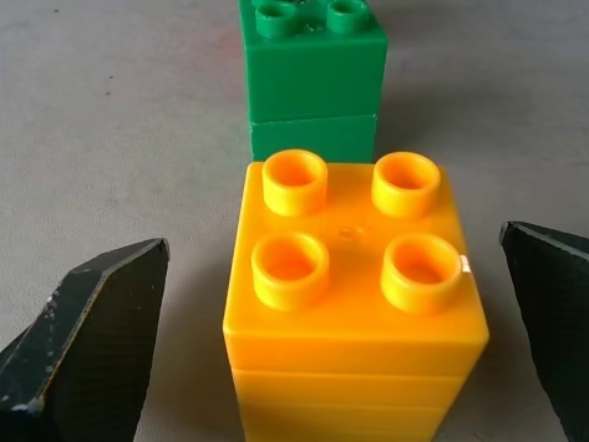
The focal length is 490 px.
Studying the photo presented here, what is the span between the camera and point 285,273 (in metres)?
0.07

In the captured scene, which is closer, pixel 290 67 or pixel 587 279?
pixel 587 279

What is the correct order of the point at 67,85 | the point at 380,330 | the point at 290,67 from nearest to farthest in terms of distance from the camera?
the point at 380,330 → the point at 290,67 → the point at 67,85

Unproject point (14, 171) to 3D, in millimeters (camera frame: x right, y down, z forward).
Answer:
(-79, -14, 137)

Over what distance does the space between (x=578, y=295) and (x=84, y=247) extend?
0.10 meters

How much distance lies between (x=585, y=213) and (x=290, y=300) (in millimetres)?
95

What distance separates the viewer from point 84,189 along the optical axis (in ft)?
0.43

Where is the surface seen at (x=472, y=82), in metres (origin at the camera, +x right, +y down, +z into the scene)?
(0.061, -0.047, 0.167)

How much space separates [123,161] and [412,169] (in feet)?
0.29

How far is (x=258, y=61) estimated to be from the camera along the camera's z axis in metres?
0.11

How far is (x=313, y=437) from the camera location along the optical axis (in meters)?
0.08

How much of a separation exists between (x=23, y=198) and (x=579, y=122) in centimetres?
16.4

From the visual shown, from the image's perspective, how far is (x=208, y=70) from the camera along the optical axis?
175 millimetres

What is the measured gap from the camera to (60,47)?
0.19 m

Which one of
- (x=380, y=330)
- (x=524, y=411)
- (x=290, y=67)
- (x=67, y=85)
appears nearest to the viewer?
(x=380, y=330)

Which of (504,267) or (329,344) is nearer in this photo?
(329,344)

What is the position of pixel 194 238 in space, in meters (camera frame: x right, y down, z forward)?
(-0.024, 0.004, 0.118)

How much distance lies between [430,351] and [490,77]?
5.30 inches

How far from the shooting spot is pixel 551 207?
0.12 meters

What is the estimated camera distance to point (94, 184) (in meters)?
0.13

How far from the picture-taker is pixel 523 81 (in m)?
0.17

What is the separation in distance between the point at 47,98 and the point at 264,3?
3.55 inches

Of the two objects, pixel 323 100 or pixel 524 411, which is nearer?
pixel 524 411
